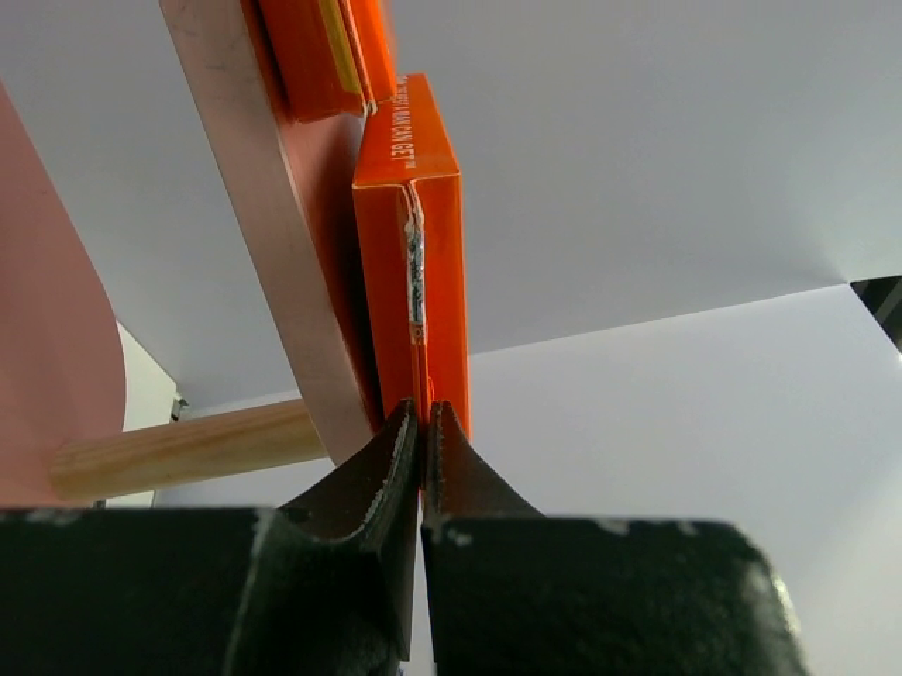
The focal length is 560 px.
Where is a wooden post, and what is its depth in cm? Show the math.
Pixel: (274, 435)
Edges: (179, 423), (190, 481)
Apparent size = sqrt((190 - 179)^2 + (481 - 423)^2) = 59 px
Actual size: about 2.7 cm
Depth = focal length * actual size / apparent size = 560 * 2.7 / 59 = 25.6 cm
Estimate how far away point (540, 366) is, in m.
0.75
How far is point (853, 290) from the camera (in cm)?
76.3
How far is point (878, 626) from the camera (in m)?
0.51
